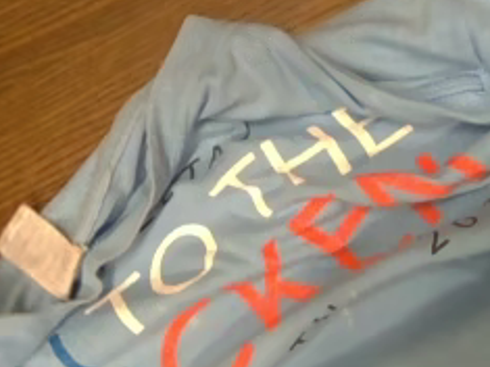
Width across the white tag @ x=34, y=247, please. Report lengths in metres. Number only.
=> 0.026
